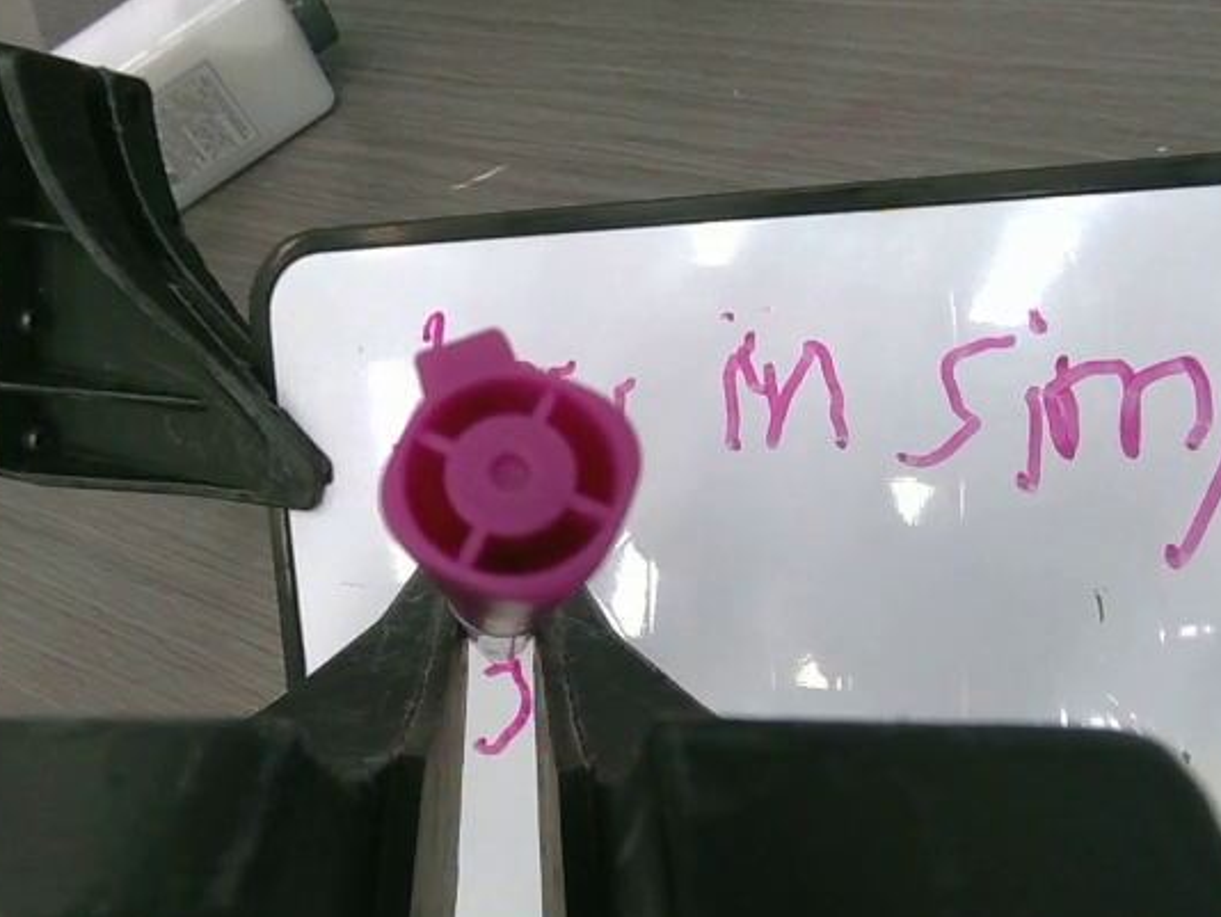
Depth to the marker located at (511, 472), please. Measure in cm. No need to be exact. ~6 centimetres.
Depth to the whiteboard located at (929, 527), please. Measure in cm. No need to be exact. ~18 centimetres.
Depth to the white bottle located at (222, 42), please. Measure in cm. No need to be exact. ~37 centimetres.
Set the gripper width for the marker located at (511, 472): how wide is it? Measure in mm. ~15 millimetres.
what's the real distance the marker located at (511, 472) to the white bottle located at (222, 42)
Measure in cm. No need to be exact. ~38 centimetres.
